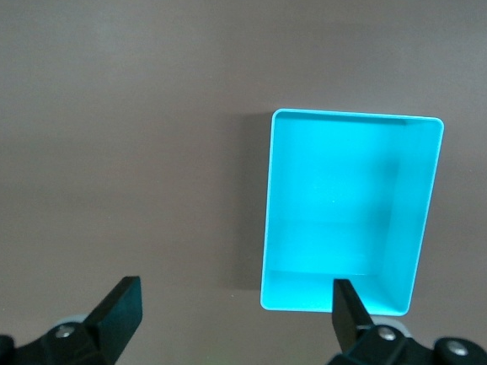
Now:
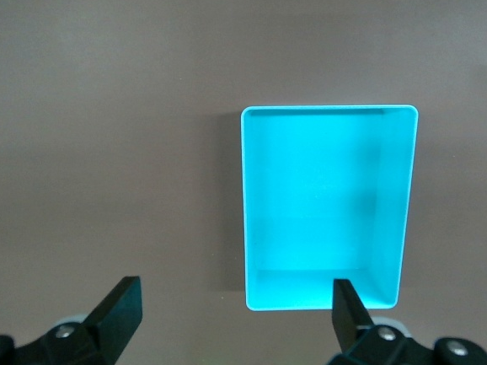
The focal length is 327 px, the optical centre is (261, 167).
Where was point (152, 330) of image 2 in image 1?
[160, 323]
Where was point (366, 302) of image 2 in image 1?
[376, 307]
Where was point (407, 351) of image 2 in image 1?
on the gripper
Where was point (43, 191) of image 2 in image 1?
[65, 178]
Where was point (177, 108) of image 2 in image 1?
[205, 105]
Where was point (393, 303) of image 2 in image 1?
[404, 310]
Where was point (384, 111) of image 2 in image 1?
[407, 122]
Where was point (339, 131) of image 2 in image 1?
[361, 138]
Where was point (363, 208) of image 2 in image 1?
[379, 216]
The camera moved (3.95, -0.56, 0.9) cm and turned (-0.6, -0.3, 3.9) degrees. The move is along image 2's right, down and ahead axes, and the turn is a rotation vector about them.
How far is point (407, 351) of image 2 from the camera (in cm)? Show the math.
Match in image 1: it moves with the camera, so can't triangulate
Estimated depth ≈ 9.9 cm
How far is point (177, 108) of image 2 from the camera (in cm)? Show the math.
Match in image 1: (205, 105)
Lens distortion: small
With the camera's turn undone = (205, 105) rotated by (0.6, 0.3, -3.9) degrees = (202, 105)
Disparity in x = 202 - 177 = 25 px
Pixels from centre = 202 - 261 = -59 px
Depth = (focal length × move right - pixels from centre × move ahead) / disparity = (327 × 3.95 - (-59) × 0.9) / 25 = (1291.65 - (-53.1)) / 25 = 1344.75 / 25 = 53.8 cm
